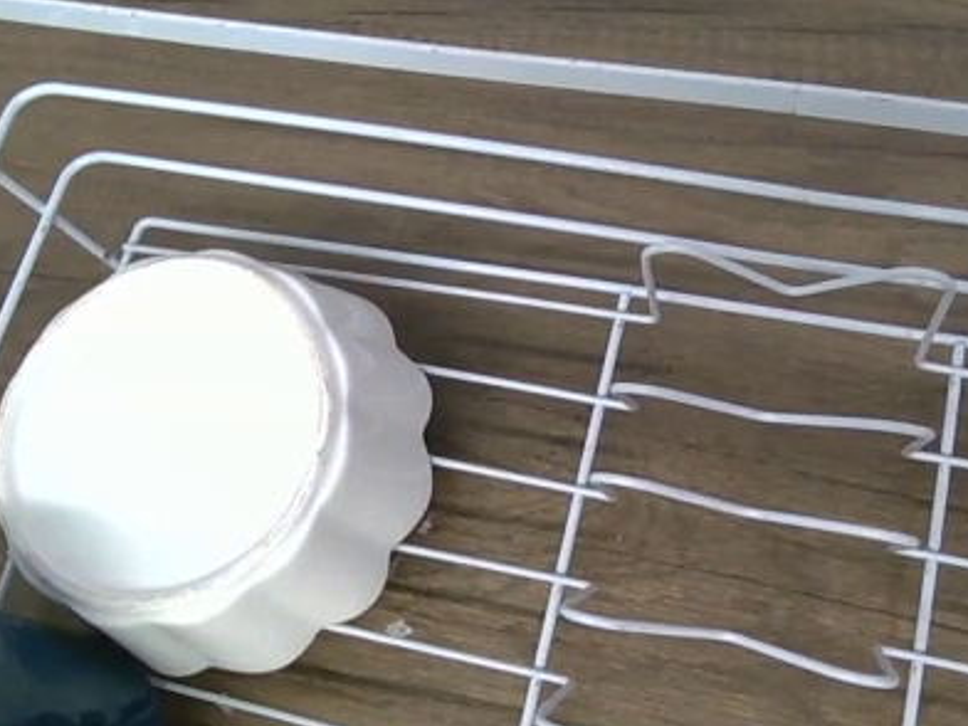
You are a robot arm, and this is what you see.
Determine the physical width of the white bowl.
roughly 12.9 centimeters
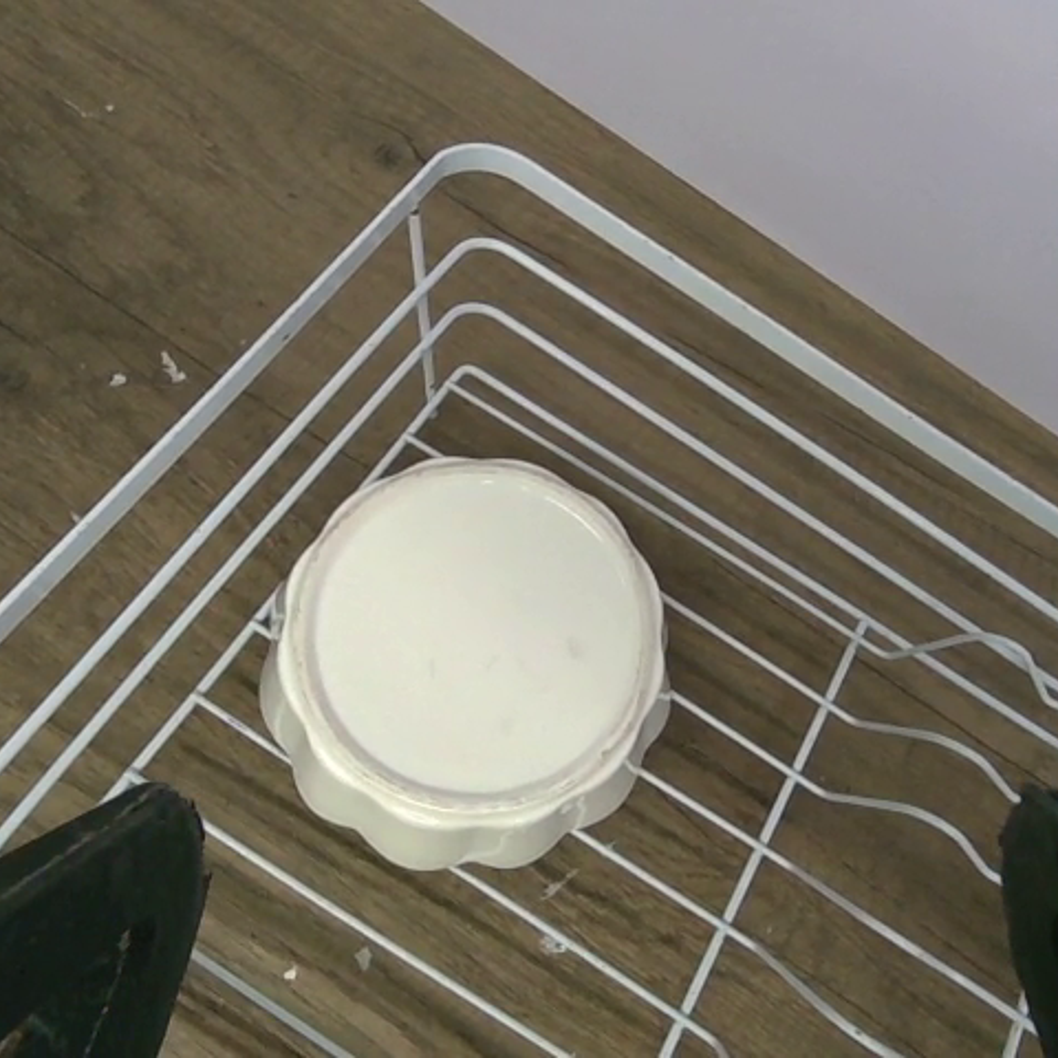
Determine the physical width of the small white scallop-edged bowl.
roughly 12.2 centimeters
